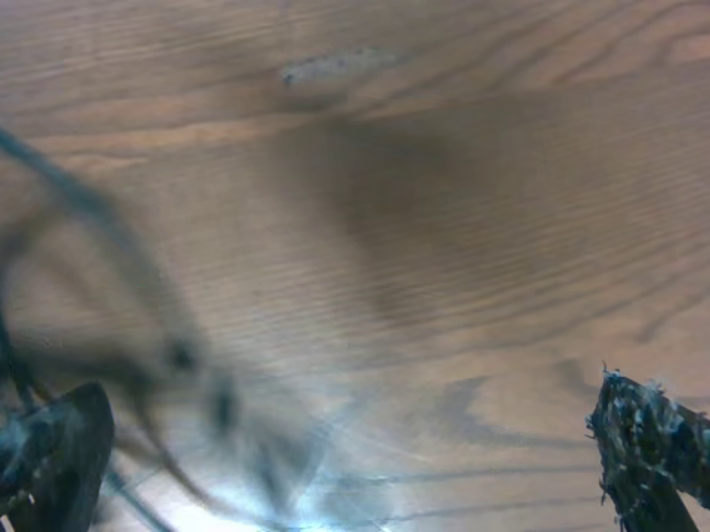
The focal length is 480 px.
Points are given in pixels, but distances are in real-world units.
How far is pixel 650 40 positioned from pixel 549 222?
6.23 inches

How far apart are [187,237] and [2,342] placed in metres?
0.14

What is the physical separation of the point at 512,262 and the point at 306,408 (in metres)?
0.16

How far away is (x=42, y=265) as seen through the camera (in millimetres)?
314

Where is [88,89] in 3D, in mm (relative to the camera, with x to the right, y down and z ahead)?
(-192, -127, 337)

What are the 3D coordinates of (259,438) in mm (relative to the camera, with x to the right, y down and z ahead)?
(-59, 107, 295)

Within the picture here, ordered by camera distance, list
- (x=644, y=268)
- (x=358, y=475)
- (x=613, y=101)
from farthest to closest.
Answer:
1. (x=613, y=101)
2. (x=644, y=268)
3. (x=358, y=475)

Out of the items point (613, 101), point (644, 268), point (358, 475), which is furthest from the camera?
point (613, 101)

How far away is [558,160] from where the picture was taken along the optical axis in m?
0.33

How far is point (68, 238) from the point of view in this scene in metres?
0.32

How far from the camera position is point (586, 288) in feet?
1.03

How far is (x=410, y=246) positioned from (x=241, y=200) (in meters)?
0.12

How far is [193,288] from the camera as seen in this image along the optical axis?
0.31 m

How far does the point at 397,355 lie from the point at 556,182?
0.16 meters

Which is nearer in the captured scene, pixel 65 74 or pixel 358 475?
pixel 358 475

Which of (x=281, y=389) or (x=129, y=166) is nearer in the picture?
(x=281, y=389)

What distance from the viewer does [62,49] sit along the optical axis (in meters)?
0.34

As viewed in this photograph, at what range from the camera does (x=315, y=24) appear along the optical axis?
34.7cm

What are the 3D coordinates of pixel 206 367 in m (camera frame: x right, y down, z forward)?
(-0.095, 0.064, 0.303)

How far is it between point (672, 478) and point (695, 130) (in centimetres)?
34.4

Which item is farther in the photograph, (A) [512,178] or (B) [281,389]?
(A) [512,178]

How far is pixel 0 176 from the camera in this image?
32.6 cm

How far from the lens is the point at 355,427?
29.7 centimetres
